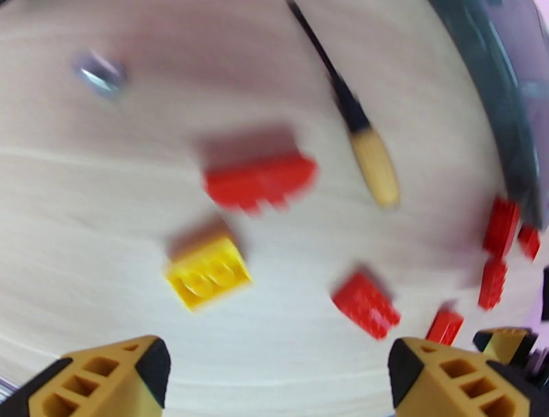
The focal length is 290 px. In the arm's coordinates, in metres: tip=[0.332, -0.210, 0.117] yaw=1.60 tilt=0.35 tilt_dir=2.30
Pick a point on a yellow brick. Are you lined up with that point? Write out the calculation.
Yellow brick: at (207, 272)
Going straight down, the gripper lands at: (240, 259)
Gap right in the image ~ -0.021 m
Gap up in the image ~ -0.007 m
Image right, in the arm's axes = (cos(yaw), sin(yaw)) = (cos(1.60), sin(1.60)) = (-0.029, 1.000)
Image up, in the arm's axes = (-sin(yaw), cos(yaw)) = (-1.000, -0.029)
Move = gap right * image right + gap up * image up = -0.021 * (-0.029, 1.000) + (-0.007) * (-1.000, -0.029) = (0.008, -0.021) m
Goal = tip + move = (0.332, -0.210) + (0.008, -0.021) = (0.340, -0.231) m
Distance to move = sqrt(0.008**2 + (-0.021)**2) = 0.022 m
Lined up (within 0.02 m)? 0.022 >= 0.02, so no
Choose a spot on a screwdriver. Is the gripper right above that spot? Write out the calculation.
Screwdriver: at (374, 164)
Going straight down, the gripper lands at: (240, 259)
Gap right in the image ~ 0.088 m
Gap up in the image ~ 0.055 m
Image right, in the arm's axes = (cos(yaw), sin(yaw)) = (cos(1.60), sin(1.60)) = (-0.029, 1.000)
Image up, in the arm's axes = (-sin(yaw), cos(yaw)) = (-1.000, -0.029)
Move = gap right * image right + gap up * image up = 0.088 * (-0.029, 1.000) + 0.055 * (-1.000, -0.029) = (-0.058, 0.086) m
Goal = tip + move = (0.332, -0.210) + (-0.058, 0.086) = (0.274, -0.124) m
Distance to move = sqrt((-0.058)**2 + 0.086**2) = 0.104 m
Lined up (within 0.02 m)? 0.104 >= 0.02, so no
